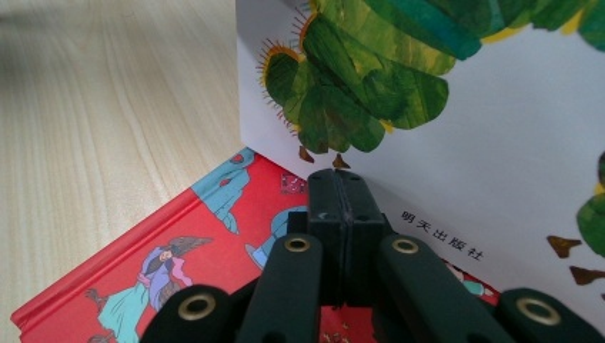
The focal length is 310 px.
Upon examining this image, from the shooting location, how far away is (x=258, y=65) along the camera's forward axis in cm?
9.2

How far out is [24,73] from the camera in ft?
0.614

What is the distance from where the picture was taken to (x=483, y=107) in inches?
2.76

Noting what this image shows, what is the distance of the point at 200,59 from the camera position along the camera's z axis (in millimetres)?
182

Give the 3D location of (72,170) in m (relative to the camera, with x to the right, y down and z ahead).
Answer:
(-0.109, 0.000, 0.145)

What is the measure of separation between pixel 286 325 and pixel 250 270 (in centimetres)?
6.4

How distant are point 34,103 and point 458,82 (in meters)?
0.212

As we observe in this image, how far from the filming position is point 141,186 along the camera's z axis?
13.7 cm

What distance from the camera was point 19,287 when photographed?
11.8 centimetres

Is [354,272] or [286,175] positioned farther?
[286,175]

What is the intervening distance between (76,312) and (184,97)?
10.7cm

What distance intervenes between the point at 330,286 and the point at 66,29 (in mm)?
249

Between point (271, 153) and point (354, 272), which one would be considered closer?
point (354, 272)

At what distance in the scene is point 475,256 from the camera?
0.082 meters

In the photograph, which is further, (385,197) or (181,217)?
(181,217)

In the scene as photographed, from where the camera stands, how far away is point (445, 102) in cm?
7.4

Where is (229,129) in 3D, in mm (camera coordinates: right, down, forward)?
(-36, -20, 152)
